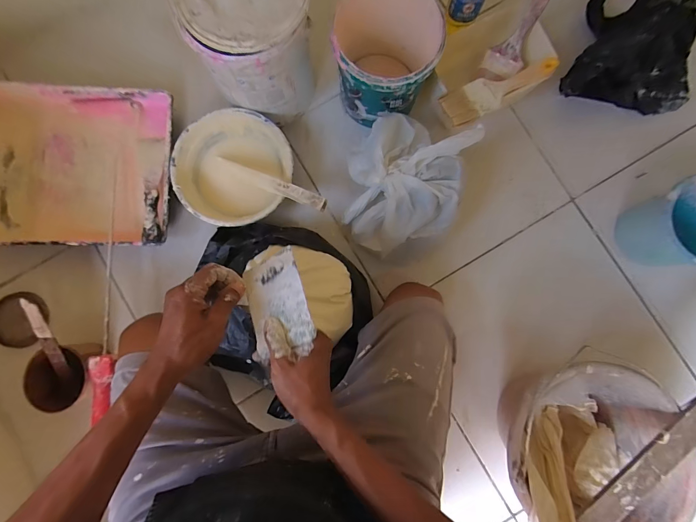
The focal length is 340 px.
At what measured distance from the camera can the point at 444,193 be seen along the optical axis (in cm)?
51.2

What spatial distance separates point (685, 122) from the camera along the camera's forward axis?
0.632 m

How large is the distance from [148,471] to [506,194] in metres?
0.692

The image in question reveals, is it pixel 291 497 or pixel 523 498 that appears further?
pixel 523 498

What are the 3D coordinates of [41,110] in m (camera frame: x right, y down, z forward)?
(-0.557, -0.274, 0.615)

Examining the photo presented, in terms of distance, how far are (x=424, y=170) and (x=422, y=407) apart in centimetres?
32.8

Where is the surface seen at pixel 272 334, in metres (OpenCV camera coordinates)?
(-0.080, 0.077, 0.358)

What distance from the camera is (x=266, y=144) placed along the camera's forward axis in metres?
0.610

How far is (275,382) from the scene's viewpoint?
1.108 feet

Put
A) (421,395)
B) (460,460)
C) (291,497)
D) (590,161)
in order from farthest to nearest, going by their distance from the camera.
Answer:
(590,161) → (460,460) → (421,395) → (291,497)

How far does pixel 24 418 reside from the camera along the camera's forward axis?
613 mm

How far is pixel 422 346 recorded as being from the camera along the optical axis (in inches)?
18.17

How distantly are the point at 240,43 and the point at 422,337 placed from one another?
0.459m

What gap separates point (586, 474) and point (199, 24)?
33.00 inches

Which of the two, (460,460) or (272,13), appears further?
(460,460)

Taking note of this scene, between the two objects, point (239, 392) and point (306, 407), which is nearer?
point (306, 407)

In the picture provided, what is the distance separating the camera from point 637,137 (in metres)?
0.646

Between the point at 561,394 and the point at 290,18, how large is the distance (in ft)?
2.071

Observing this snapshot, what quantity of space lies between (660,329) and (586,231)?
21.6 cm

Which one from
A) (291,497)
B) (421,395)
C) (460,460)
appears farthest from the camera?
(460,460)

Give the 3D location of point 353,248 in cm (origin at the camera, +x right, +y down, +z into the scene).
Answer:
(1.1, -2.4, 62.2)

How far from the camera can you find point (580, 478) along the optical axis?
0.502 m

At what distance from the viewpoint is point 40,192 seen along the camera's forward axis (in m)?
0.621
